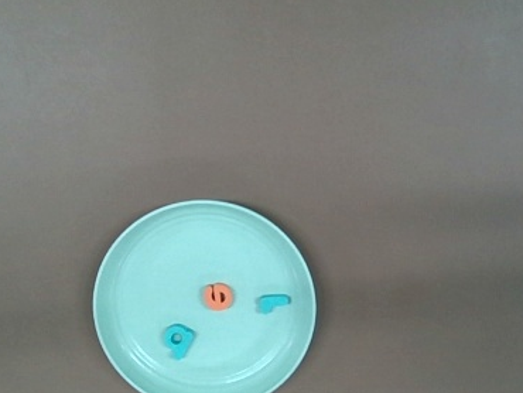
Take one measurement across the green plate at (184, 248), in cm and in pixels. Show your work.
True size ≈ 19.8 cm
Edge pixels: (93, 306), (315, 306)
Size in pixels = 315 - 93 = 222 px
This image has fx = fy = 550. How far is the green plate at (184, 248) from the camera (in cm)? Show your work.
Depth = focal length × true size / size in pixels = 550 × 19.8 / 222 = 49.1 cm
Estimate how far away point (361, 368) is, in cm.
51.7
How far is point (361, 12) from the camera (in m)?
0.457
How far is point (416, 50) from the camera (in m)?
0.461
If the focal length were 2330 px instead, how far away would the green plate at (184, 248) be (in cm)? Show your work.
Depth = focal length × true size / size in pixels = 2330 × 19.8 / 222 = 207.8 cm
